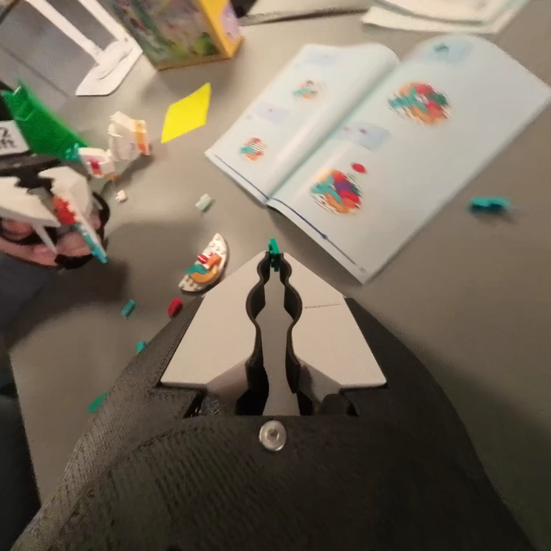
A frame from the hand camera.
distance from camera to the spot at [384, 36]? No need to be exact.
about 9 in
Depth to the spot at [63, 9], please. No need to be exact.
about 72 in
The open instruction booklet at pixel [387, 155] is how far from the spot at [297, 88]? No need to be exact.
about 6 in
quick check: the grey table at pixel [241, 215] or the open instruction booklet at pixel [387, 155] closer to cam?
the open instruction booklet
